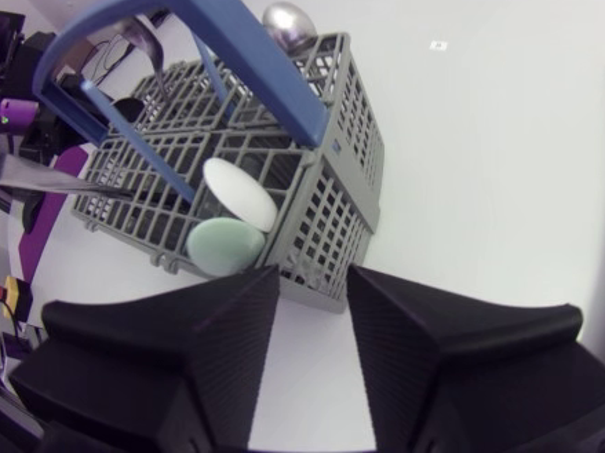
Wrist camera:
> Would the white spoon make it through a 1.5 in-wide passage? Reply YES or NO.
YES.
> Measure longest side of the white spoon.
1.4 in.
